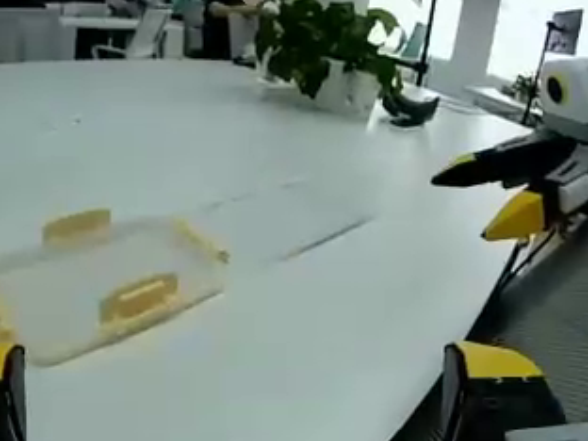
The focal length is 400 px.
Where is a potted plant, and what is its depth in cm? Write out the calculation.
Location: (311, 46)
Opposite edges: (256, 34), (397, 70)
Span in the image = sqrt((397 - 256)^2 + (70 - 34)^2) = 146 px
Actual span ≈ 34.8 cm
Depth = focal length * actual span / span in the image = 400 * 34.8 / 146 = 95.3 cm
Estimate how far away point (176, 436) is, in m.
0.172
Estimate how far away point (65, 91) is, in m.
0.781
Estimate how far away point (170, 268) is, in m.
0.306
